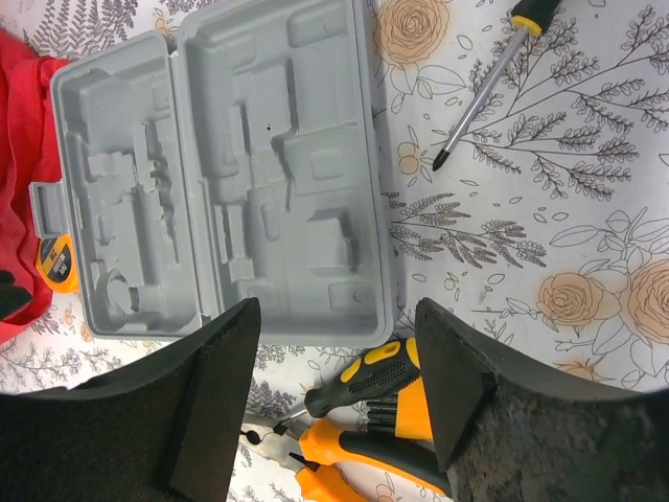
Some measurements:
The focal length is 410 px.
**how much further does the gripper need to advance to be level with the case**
The case is 5 inches ahead.

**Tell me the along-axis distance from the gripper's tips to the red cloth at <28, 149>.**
8 inches along the approach axis.

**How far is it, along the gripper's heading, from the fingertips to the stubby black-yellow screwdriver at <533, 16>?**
That'd be 4 inches.

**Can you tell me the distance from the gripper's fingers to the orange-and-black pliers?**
The orange-and-black pliers are 5 inches away.

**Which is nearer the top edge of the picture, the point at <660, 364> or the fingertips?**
The fingertips are closer to the top edge than the point at <660, 364>.

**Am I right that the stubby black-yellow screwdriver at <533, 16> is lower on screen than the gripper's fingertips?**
No.

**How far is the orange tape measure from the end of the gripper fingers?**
I estimate 11 inches.

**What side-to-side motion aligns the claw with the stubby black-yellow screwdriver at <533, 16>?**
Just about 3 inches right.

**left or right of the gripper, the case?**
Easy: left.

